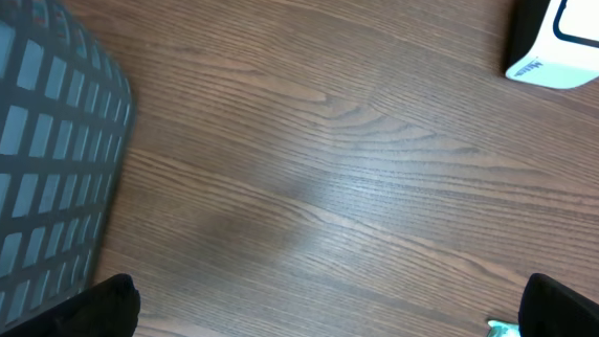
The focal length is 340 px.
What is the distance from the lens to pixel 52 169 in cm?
22.3

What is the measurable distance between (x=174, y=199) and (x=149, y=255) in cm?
6.6

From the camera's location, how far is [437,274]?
377 millimetres

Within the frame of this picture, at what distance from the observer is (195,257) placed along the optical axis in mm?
366

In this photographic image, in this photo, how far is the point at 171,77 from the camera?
14.72 inches

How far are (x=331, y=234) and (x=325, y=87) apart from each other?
0.16 m

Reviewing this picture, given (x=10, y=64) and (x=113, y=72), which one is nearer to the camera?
(x=10, y=64)

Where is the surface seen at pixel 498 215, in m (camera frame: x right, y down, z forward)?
(0.231, 0.054, 0.384)

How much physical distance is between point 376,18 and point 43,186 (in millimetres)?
353

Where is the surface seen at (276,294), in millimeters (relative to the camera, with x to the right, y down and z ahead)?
(-24, 138, 368)

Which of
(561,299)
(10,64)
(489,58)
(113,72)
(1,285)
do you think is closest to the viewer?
(561,299)

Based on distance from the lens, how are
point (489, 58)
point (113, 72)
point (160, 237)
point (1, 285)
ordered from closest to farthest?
point (1, 285) → point (113, 72) → point (160, 237) → point (489, 58)

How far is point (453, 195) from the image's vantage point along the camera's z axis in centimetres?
38.2

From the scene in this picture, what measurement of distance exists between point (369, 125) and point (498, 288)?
0.790 feet

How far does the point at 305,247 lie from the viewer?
37.2cm

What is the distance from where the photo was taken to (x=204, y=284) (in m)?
0.37

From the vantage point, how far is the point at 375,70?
385 millimetres

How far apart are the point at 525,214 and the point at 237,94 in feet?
1.17

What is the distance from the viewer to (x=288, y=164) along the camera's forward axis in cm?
37.5

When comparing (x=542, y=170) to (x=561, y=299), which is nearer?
(x=561, y=299)

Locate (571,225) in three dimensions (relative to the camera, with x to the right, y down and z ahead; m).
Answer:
(0.321, 0.067, 0.387)

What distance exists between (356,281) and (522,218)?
207 mm

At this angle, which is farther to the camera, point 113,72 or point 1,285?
point 113,72
